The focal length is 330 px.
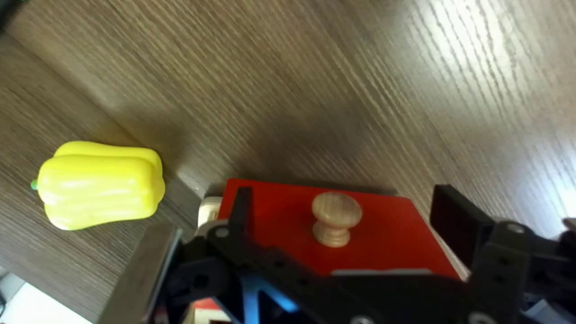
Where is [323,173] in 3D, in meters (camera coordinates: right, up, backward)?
(0.023, -0.007, -0.210)

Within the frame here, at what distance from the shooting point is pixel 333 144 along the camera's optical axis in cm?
20.1

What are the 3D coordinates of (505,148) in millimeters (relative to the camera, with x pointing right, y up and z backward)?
(132, 9, -200)

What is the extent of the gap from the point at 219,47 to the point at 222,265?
0.12 metres

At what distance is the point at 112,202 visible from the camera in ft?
0.60

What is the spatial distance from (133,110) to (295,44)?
10.1 cm

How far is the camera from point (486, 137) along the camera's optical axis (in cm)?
19.7

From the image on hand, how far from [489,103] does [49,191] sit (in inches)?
9.61

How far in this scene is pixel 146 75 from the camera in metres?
0.18

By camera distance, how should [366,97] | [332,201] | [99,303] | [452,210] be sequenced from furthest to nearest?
[99,303]
[366,97]
[332,201]
[452,210]

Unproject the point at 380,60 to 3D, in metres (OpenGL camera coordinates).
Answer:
(0.050, 0.055, -0.178)

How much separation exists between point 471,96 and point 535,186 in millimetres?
80

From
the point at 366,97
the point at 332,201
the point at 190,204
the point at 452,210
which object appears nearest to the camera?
the point at 452,210

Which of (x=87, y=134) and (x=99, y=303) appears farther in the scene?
(x=99, y=303)

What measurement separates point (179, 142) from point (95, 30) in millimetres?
73

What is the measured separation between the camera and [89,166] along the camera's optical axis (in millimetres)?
177

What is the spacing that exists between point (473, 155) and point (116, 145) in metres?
0.22

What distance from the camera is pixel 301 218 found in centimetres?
17.8

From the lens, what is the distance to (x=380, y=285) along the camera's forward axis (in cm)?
8.9

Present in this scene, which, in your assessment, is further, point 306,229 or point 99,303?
point 99,303

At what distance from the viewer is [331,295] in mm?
77

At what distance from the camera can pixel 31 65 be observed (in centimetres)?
18.3

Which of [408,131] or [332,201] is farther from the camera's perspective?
[408,131]
